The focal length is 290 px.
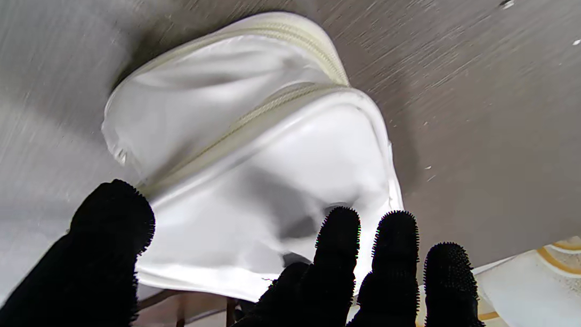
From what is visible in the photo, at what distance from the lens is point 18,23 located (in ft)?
0.445

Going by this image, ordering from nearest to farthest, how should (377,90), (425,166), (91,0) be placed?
(91,0) < (377,90) < (425,166)

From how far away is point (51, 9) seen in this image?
133mm

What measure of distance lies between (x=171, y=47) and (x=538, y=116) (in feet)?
0.837

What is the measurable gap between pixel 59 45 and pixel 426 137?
0.234 m

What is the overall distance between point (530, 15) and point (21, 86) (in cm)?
27.3

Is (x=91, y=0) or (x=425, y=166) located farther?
(x=425, y=166)

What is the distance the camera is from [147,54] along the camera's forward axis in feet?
0.503

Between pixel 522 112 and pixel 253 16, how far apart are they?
202mm

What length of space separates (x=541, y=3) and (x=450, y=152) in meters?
0.118

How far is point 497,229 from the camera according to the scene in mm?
385

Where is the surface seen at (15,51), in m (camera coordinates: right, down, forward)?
(-0.134, -0.054, 0.145)

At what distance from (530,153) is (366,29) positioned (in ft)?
0.681

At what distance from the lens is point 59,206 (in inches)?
10.00

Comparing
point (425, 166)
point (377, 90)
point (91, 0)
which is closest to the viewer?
point (91, 0)

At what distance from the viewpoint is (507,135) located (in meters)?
0.230

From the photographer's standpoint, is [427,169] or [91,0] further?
[427,169]

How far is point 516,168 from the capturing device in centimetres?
27.0

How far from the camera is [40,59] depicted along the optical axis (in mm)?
150

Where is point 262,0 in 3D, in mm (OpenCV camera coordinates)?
(-13, -74, 138)

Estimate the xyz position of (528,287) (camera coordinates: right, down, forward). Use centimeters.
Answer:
(41.9, 21.8, 48.8)

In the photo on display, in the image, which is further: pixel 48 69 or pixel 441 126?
pixel 441 126

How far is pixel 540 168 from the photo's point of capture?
27.3 centimetres
